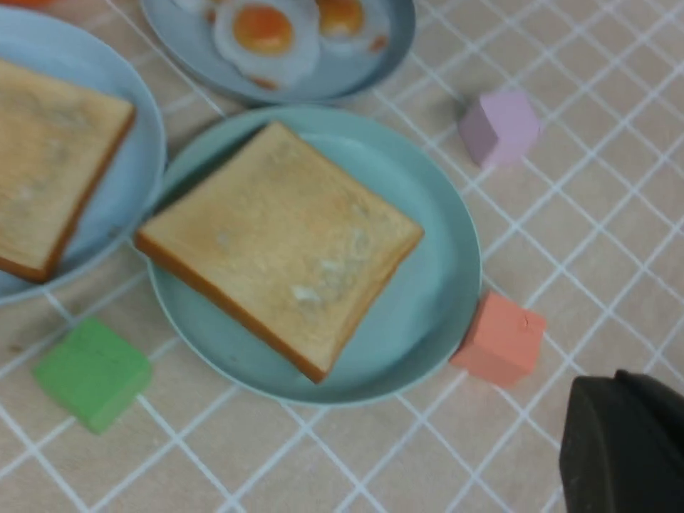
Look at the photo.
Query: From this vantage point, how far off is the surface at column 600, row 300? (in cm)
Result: 41.6 cm.
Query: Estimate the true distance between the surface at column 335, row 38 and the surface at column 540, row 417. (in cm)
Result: 29.2 cm.
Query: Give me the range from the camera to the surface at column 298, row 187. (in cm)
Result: 36.5 cm.
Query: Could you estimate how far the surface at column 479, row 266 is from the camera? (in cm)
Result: 38.1 cm.
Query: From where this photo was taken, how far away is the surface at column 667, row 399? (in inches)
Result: 4.0 in.
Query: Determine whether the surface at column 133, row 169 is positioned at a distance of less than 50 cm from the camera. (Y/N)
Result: Y.
